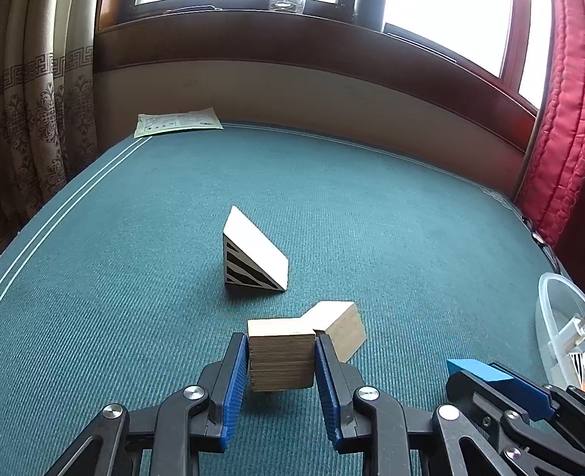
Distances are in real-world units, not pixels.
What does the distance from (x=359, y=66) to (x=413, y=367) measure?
512 millimetres

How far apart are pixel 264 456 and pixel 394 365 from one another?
9.3 cm

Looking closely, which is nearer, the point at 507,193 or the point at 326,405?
the point at 326,405

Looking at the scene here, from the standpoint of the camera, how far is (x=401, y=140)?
516 mm

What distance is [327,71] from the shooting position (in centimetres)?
45.3

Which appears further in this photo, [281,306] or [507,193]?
[507,193]

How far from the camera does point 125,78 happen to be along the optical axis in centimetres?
43.9

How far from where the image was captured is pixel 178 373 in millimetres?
119

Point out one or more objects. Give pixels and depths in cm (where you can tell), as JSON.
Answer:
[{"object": "plain wooden block", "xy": [281, 360], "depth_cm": 11.0}, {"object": "red padded curtain", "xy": [566, 116]}, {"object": "paper sheet", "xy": [179, 121], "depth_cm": 40.5}, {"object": "brown curtain", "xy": [4, 116]}]

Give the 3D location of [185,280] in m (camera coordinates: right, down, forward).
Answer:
(-0.071, 0.027, 0.168)

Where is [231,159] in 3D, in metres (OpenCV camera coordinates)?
(-0.074, -0.099, 0.323)

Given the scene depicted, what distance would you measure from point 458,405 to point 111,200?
0.317m

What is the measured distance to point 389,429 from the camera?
57mm

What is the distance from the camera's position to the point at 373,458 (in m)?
0.047

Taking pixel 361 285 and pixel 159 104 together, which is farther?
pixel 159 104

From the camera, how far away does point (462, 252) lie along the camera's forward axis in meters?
0.259

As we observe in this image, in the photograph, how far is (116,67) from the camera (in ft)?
1.381

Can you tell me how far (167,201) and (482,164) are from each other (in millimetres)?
656
